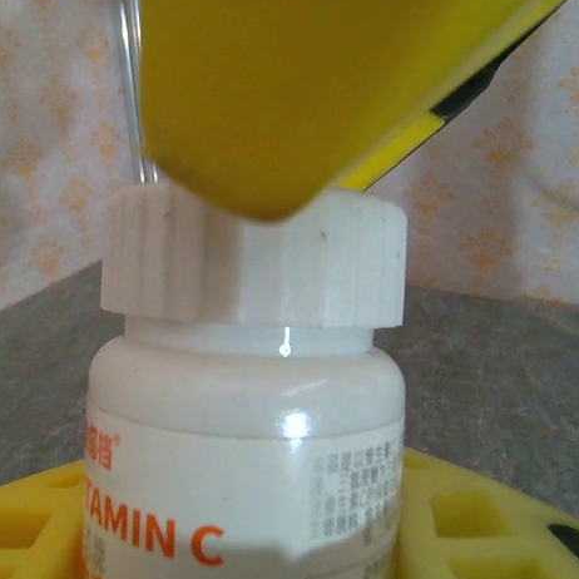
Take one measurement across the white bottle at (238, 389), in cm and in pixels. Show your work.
Actual size ≈ 3.8 cm
Edge pixels: (90, 384), (403, 395)
Size in the image = √((403 − 90)² + (395 − 384)²) = 313 px
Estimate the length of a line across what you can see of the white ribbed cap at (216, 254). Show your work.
Actual size ≈ 3.7 cm
Edge pixels: (107, 250), (404, 262)
Size in the image = √((404 − 107)² + (262 − 250)²) = 297 px
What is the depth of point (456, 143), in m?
0.564
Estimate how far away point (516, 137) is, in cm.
53.4
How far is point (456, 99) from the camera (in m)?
0.115
